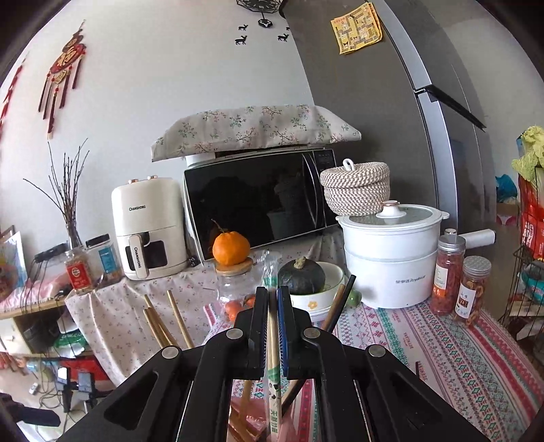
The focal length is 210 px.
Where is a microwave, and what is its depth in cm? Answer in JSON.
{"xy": [267, 197], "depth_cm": 55.4}
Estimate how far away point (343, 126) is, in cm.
53.3
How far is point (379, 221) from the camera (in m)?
0.364
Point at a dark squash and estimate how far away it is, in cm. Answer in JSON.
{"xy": [303, 275], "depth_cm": 39.1}
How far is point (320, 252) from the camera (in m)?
0.668
